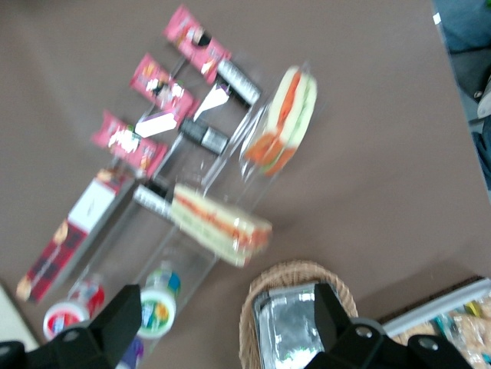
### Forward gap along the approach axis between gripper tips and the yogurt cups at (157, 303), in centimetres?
It's 19.7cm.

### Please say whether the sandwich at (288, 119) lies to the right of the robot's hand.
yes

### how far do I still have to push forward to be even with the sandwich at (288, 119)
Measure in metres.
Roughly 0.205m.

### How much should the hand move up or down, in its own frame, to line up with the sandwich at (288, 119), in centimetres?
Go 10.4cm up.

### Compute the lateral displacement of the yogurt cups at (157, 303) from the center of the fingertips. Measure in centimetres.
10.5cm to the left, more or less.

